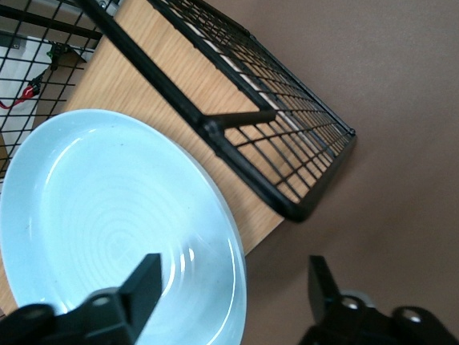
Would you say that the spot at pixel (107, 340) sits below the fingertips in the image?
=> yes
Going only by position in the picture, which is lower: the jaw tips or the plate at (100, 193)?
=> the jaw tips
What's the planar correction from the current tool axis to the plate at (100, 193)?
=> left 9.0 centimetres, then up 3.0 centimetres
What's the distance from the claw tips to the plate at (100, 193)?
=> approx. 10.3 centimetres
